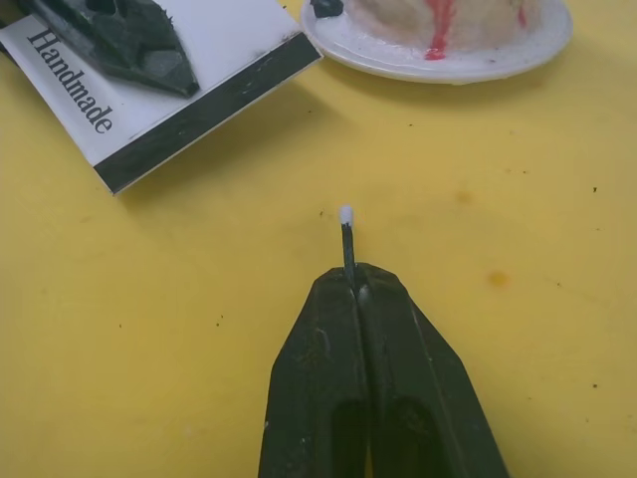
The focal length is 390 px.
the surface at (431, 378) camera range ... 0.061 m.
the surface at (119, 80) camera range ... 0.127 m.
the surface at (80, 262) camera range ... 0.112 m.
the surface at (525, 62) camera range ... 0.152 m.
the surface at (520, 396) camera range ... 0.085 m.
